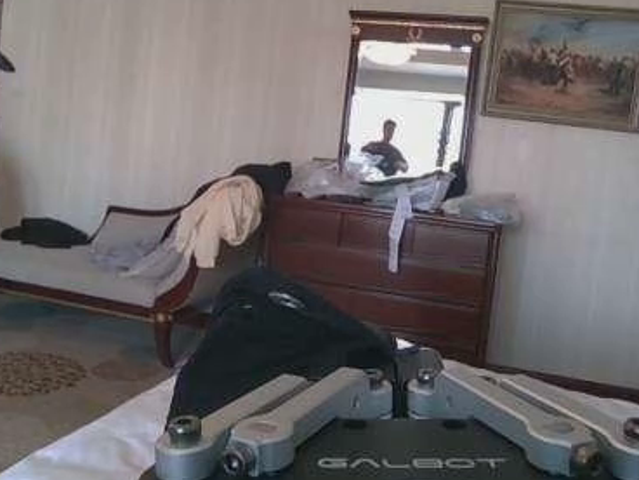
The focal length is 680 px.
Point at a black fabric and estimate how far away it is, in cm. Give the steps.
Location: (33, 232)
Edge pixels: (2, 233), (85, 233)
Apparent size = 85 − 2 = 83 px
True size ≈ 49.1 cm
Depth = focal length × true size / apparent size = 680 × 49.1 / 83 = 402.3 cm
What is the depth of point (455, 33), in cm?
362.4
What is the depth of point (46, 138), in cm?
437.1
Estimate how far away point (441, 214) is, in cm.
329.9
